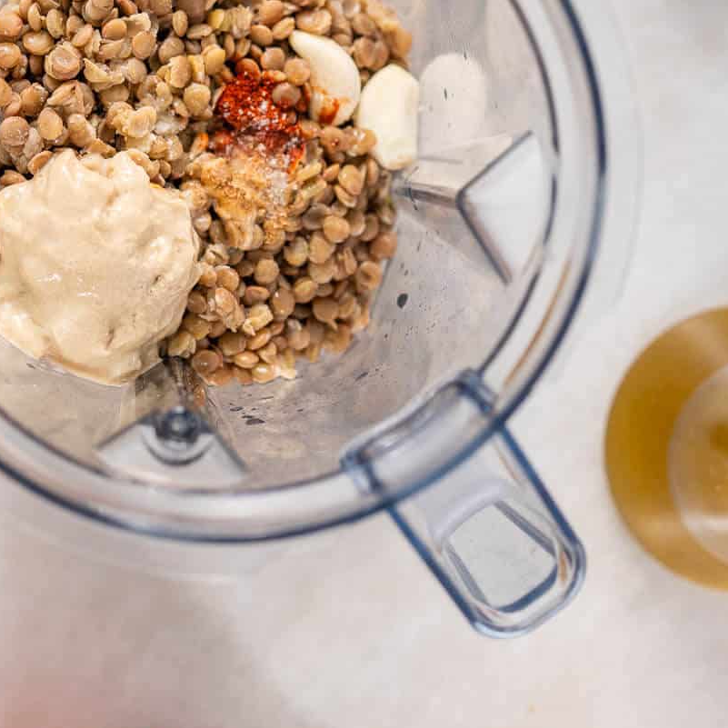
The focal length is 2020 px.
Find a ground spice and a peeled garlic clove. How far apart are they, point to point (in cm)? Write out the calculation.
Ground spice: at (258, 120), depth ≈ 56.3 cm
Peeled garlic clove: at (392, 115), depth ≈ 56.8 cm
Gap across the image ≈ 3.8 cm
Depth gap = 56.8 − 56.3 = 0.5 cm
Total distance = √(gap across the image² + depth gap²) = √(3.8² + 0.5²) = 3.8 cm
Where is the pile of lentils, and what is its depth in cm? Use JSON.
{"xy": [161, 109], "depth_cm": 55.7}
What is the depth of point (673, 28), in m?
0.626
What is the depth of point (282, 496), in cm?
52.2
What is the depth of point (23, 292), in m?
0.535
